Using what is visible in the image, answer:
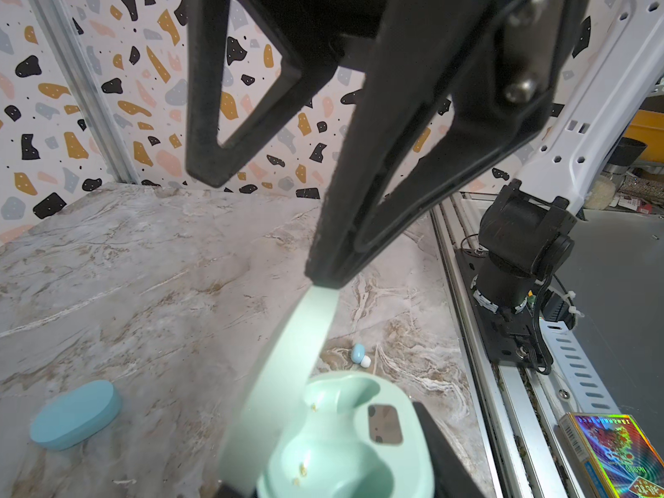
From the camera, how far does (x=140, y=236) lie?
50.1cm

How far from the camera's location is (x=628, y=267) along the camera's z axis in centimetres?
44.3

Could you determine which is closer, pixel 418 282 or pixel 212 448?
pixel 212 448

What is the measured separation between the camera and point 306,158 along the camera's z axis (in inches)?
24.94

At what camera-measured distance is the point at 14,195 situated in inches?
20.07

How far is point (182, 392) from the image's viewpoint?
0.290 meters

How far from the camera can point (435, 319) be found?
362 mm

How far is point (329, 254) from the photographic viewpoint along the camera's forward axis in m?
0.068

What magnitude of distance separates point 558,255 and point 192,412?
401 mm

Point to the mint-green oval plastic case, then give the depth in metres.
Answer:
[340, 454], 0.065 metres

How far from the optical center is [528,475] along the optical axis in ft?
0.768

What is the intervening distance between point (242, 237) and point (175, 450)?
313 millimetres

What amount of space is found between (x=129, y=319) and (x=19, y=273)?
0.701 ft

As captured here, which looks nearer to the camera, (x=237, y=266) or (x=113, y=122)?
(x=237, y=266)

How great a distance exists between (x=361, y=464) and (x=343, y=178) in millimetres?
62

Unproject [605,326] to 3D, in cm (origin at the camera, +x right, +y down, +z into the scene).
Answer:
(36.6, 9.7, 35.1)

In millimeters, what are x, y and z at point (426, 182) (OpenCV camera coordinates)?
(29, -19, 85)

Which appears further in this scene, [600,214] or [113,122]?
[113,122]
